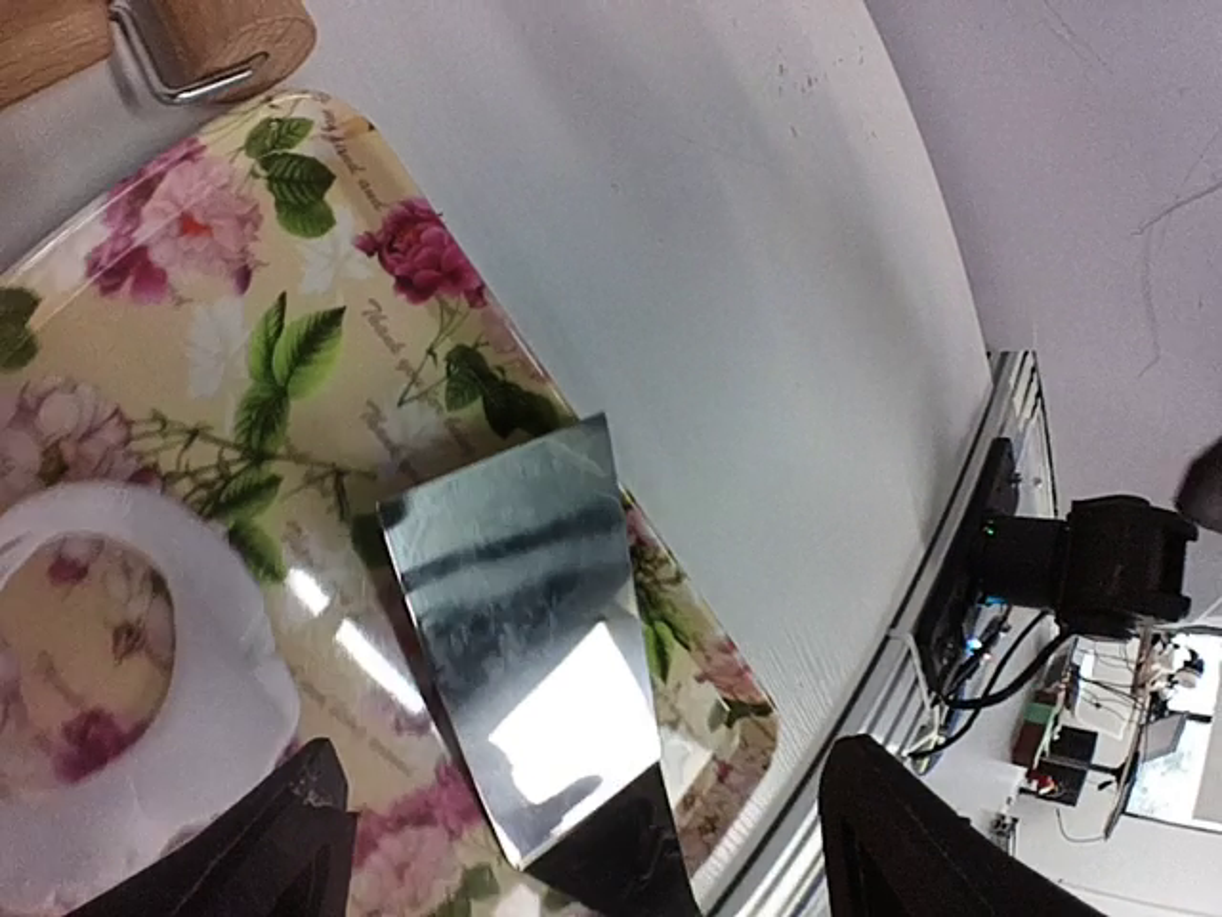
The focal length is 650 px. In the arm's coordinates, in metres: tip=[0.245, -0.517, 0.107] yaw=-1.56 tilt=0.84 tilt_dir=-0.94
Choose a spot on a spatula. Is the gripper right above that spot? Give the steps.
Spatula: pixel (518, 633)
Spot straight below the gripper: (377, 651)
Error right in the image ≈ 0.037 m
Error up in the image ≈ 0.003 m
Image right, in the arm's axes = (cos(yaw), sin(yaw)) = (cos(-1.56), sin(-1.56)) = (0.011, -1.000)
Image up, in the arm's axes = (-sin(yaw), cos(yaw)) = (1.000, 0.011)
Move = error right × image right + error up × image up = 0.037 × (0.011, -1.000) + 0.003 × (1.000, 0.011) = (0.003, -0.037) m
Goal = tip + move = (0.245, -0.517) + (0.003, -0.037) = (0.248, -0.554) m
Length of the move = √(0.003² + (-0.037)²) = 0.037 m
Lined up (within 0.02 m)? 0.037 ≥ 0.02, so no
